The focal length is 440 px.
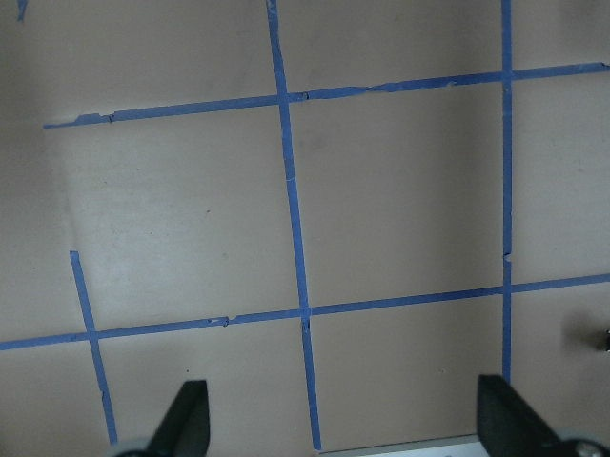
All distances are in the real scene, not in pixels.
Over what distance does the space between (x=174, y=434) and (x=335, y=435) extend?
0.488m

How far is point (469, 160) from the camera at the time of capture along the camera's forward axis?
482 millimetres

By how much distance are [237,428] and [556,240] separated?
1.437 feet

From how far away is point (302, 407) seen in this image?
1.772 ft

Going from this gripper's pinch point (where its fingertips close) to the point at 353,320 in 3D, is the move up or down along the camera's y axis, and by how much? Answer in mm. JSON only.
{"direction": "down", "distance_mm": 50}

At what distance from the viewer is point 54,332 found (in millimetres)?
506

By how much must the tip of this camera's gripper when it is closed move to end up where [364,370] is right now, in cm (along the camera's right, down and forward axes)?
(5.7, 11.4, 37.3)

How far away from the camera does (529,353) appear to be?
53.7 cm

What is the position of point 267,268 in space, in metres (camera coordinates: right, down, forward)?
(-0.045, 0.046, 0.500)

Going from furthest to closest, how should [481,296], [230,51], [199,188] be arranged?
[481,296]
[199,188]
[230,51]

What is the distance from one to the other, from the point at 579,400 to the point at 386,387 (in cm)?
24.8

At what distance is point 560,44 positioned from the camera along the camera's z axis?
1.508ft

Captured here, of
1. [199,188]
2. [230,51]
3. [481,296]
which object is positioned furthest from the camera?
[481,296]

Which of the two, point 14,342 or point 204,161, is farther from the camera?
point 14,342

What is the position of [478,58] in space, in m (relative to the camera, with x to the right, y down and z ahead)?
(0.178, -0.177, 0.459)

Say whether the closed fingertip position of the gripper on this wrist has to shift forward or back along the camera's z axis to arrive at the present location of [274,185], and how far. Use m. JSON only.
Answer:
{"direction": "forward", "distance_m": 0.320}

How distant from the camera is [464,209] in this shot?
0.494 meters

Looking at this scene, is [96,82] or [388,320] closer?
[96,82]

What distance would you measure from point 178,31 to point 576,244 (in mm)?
492

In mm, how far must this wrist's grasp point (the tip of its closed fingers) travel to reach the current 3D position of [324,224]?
337

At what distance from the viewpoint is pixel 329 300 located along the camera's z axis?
1.678 feet

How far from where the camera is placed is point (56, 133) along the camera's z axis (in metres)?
0.459

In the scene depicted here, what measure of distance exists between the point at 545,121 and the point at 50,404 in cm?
65.1

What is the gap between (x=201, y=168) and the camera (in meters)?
0.473

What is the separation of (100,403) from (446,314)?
42.4 cm

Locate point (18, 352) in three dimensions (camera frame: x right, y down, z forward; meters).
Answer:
(-0.333, 0.144, 0.510)
